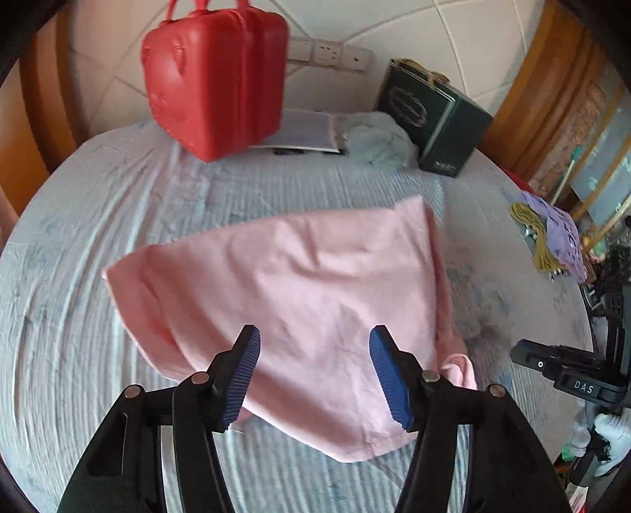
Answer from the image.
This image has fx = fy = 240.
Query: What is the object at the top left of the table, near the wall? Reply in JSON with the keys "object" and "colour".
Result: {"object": "case with a handle", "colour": "red"}
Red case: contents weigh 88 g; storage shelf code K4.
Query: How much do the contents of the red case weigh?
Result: 88 g
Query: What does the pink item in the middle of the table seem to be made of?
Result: It seems to be made of soft fabric.
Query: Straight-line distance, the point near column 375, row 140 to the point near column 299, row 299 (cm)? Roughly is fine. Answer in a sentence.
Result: The straight-line distance between the point near column 375, row 140 and the point near column 299, row 299 is 32 cm.
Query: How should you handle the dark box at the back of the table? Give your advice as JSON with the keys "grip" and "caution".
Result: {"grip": "close your jaws gently on two opposite sides of the box", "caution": "avoid squeezing hard enough to dent it, and keep it level in case something is inside"}
